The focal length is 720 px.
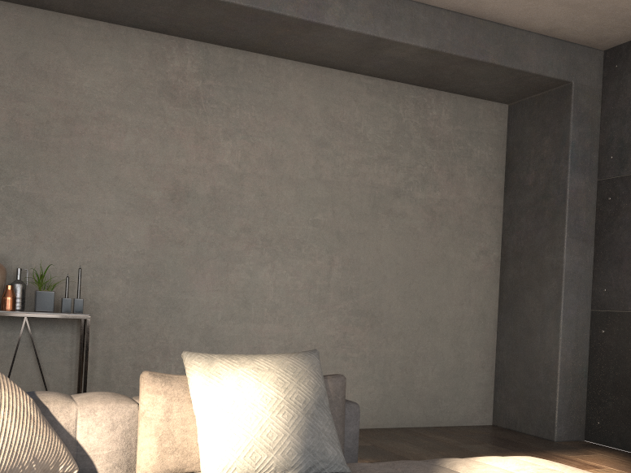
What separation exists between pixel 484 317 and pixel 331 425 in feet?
12.7

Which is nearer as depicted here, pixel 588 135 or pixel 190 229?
pixel 190 229

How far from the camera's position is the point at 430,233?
5.89m

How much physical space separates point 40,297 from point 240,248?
4.69ft

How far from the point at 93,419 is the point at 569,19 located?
4.38 meters

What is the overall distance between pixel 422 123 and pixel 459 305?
152 centimetres

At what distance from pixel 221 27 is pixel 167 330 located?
2.07 meters

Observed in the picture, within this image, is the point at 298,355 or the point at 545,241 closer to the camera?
the point at 298,355

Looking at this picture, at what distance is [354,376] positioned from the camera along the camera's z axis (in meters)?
5.52

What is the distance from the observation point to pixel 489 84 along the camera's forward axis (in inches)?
228

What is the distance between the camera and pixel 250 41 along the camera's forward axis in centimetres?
513

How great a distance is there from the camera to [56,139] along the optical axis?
4.71 meters

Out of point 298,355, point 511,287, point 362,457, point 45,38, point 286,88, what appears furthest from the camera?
point 511,287

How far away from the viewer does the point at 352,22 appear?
4845mm

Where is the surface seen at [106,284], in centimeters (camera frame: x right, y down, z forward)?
(-140, 32, 478)

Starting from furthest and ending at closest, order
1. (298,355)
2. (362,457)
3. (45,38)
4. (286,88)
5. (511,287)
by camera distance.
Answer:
(511,287) → (286,88) → (45,38) → (362,457) → (298,355)

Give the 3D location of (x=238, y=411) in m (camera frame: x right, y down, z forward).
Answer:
(-0.25, 0.58, 2.33)

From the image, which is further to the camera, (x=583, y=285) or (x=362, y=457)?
(x=583, y=285)

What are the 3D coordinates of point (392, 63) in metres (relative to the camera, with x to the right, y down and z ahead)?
(0.57, -1.26, 5.43)

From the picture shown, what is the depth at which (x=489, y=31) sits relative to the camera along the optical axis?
5.32 metres

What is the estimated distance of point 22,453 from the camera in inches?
79.0

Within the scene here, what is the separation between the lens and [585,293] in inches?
220

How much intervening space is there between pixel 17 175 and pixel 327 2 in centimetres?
227
